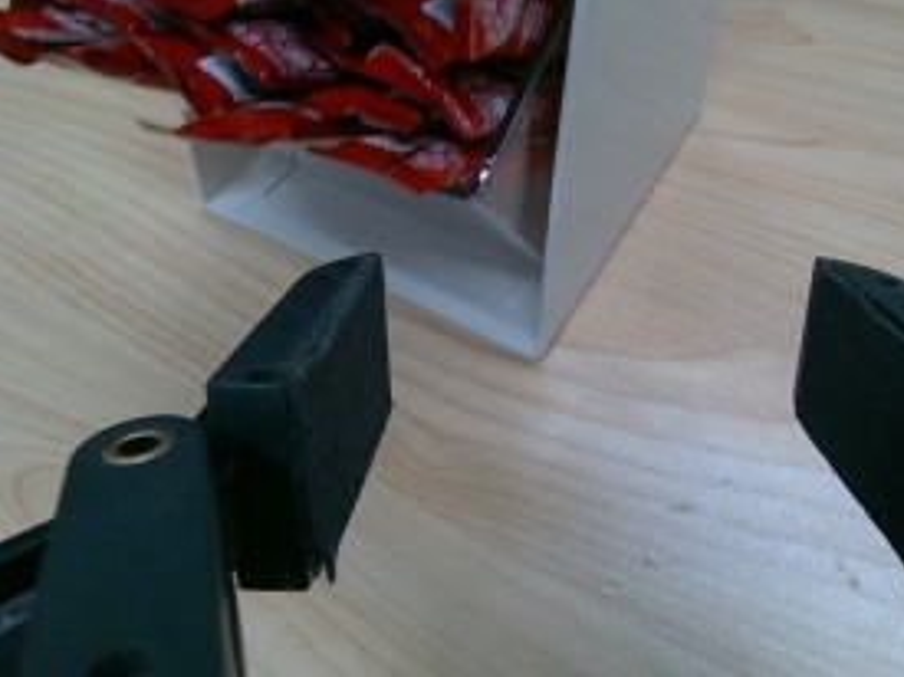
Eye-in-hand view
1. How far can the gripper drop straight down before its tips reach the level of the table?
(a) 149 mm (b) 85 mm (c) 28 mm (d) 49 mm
b
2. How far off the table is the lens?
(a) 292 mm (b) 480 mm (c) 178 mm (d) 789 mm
c
